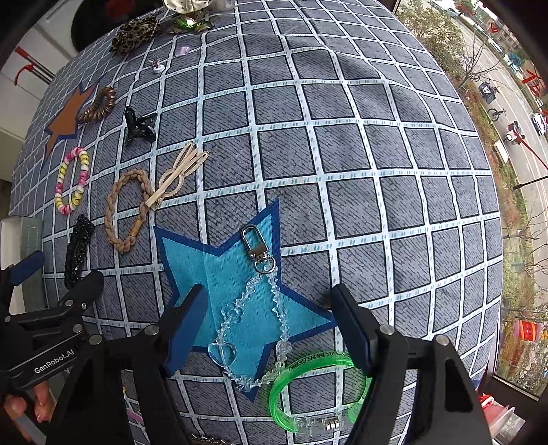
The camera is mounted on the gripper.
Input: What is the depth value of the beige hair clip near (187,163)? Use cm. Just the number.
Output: 13.3
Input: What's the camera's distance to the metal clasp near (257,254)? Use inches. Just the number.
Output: 5.0
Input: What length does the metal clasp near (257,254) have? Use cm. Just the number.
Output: 3.2
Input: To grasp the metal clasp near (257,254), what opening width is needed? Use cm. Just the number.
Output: 1.3
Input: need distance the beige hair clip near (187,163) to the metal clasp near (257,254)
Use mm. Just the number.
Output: 79
